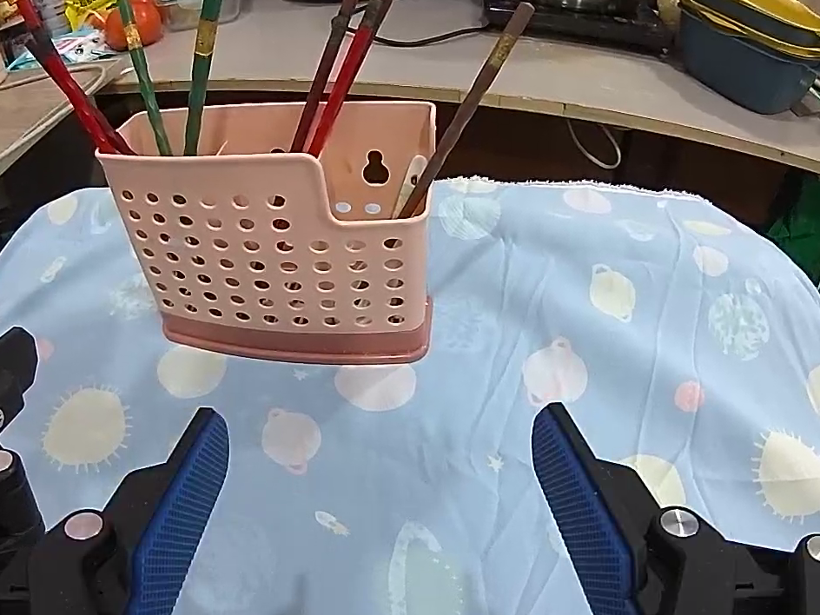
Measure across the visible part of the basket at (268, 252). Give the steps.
Real size ≈ 15.8 cm
Edges: (266, 103), (266, 358)
Size in pixels = 358 − 103 = 255 px
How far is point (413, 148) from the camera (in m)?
0.298
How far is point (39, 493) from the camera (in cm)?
26.3
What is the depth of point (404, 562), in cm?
24.3
